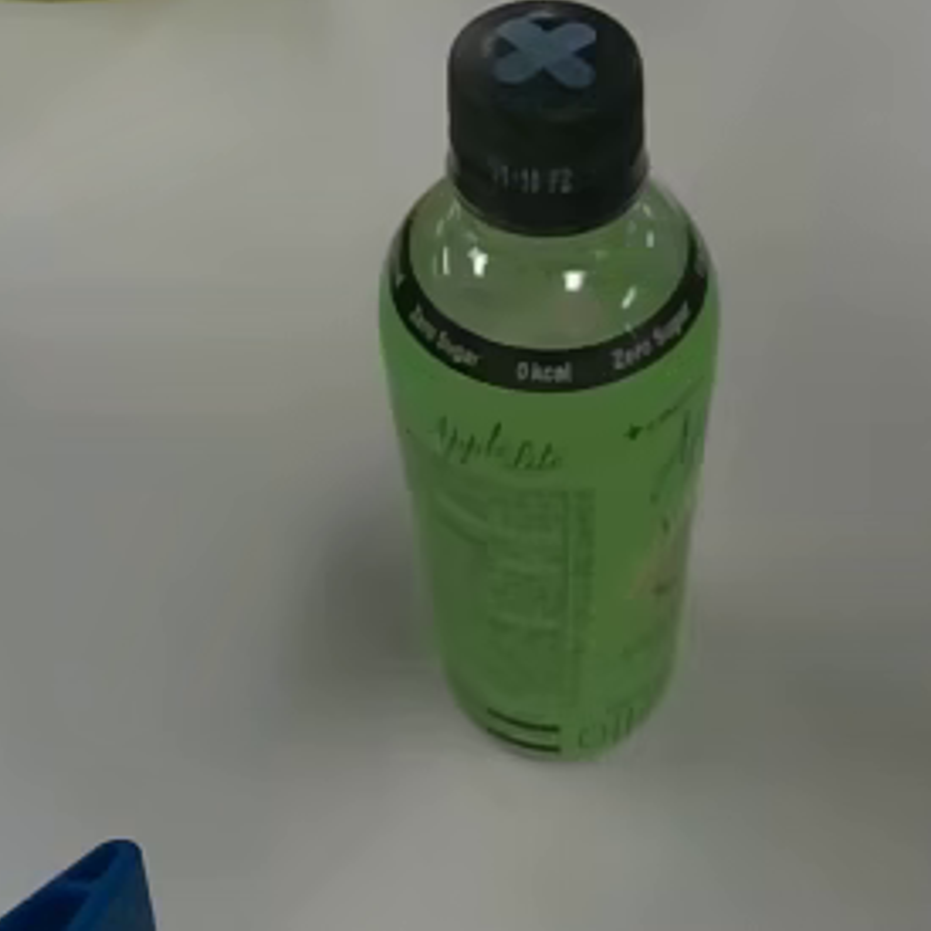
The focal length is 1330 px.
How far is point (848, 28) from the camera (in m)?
0.526
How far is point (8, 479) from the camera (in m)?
0.398
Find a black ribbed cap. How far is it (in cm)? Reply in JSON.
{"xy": [533, 120], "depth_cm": 19.4}
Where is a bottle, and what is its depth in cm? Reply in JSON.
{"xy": [550, 350], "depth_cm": 22.1}
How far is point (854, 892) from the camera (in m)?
0.339
